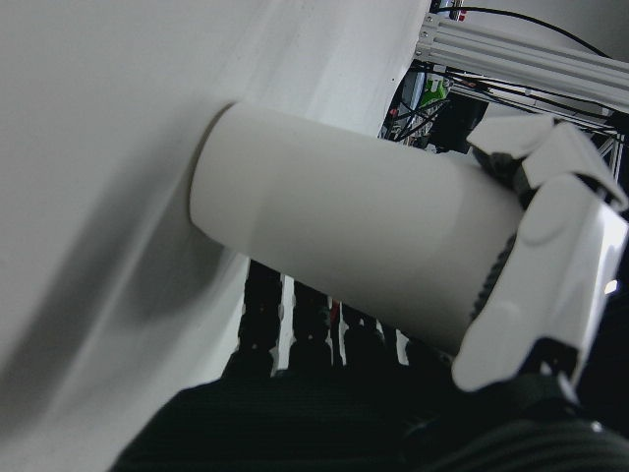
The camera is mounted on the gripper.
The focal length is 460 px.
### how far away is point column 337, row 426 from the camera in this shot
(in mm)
It's roughly 84 millimeters from the lens.

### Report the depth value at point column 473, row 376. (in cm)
8.0 centimeters from the camera.

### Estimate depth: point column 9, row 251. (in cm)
The depth is 9.2 centimeters.

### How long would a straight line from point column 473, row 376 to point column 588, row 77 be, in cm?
Close to 68.1 centimeters.

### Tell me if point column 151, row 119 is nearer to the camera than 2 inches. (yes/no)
no

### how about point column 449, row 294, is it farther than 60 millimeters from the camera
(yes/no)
yes

